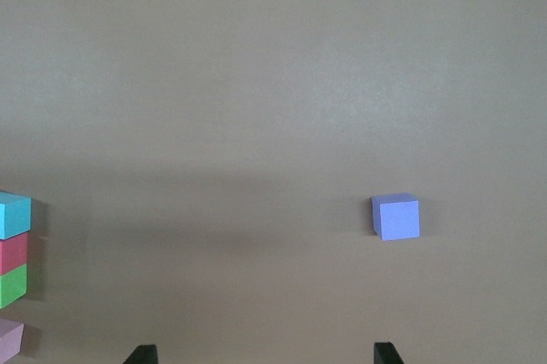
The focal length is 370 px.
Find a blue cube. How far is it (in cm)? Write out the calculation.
Position in the image: (395, 210)
Endpoints: (394, 194), (398, 239)
Size in pixels = √((398 − 394)² + (239 − 194)²) = 45 px
Real size ≈ 7.2 cm
Depth = focal length × real size / size in pixels = 370 × 7.2 / 45 = 59.2 cm
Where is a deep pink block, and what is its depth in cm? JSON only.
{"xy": [6, 255], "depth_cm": 59.8}
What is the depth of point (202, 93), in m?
0.586
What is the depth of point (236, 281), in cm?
65.9
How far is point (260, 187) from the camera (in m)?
0.620
